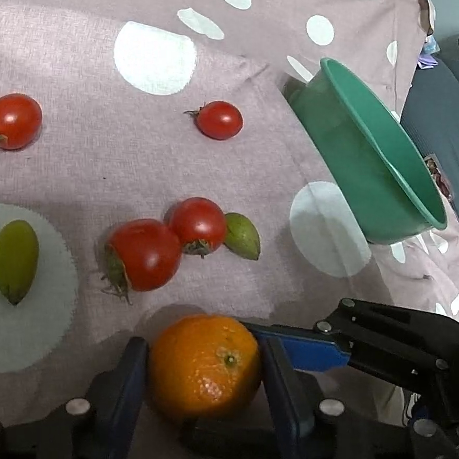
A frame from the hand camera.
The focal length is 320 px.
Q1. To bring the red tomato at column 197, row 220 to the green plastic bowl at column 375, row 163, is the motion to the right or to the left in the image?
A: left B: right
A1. B

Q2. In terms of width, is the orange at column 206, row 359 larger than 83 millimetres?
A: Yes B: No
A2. B

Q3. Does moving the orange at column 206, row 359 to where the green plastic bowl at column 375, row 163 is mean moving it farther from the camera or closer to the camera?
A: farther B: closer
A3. A

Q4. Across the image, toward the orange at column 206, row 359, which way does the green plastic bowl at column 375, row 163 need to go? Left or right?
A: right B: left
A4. B

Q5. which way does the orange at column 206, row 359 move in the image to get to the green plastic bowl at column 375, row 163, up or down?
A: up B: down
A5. A

